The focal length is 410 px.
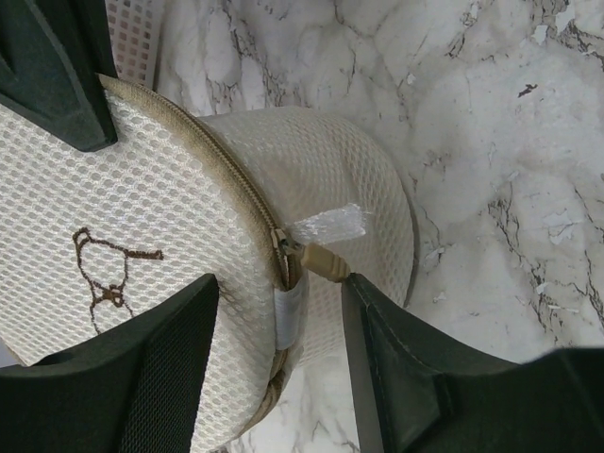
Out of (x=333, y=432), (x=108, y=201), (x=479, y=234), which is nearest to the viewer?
(x=108, y=201)

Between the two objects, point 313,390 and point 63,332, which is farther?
point 313,390

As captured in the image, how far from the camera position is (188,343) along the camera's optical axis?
0.104 metres

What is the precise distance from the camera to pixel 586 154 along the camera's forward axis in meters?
0.180

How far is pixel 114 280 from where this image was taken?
154 millimetres

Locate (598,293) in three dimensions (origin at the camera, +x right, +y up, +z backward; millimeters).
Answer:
(128, -29, -176)

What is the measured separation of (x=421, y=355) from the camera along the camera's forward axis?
0.074m

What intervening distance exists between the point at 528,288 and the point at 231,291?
5.66 inches

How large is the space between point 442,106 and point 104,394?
0.218 meters

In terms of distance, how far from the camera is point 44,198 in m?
0.150

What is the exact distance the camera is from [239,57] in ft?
1.155

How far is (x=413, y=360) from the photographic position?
0.071 m

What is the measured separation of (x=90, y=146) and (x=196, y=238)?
45mm

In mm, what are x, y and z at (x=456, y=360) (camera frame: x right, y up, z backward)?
(27, -23, -71)

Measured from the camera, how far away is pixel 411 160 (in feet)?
0.783

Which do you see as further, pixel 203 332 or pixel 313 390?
pixel 313 390

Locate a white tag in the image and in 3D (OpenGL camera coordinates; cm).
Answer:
[290,312], at (-0.4, -2.9, -13.8)

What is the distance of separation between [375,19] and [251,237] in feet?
0.639
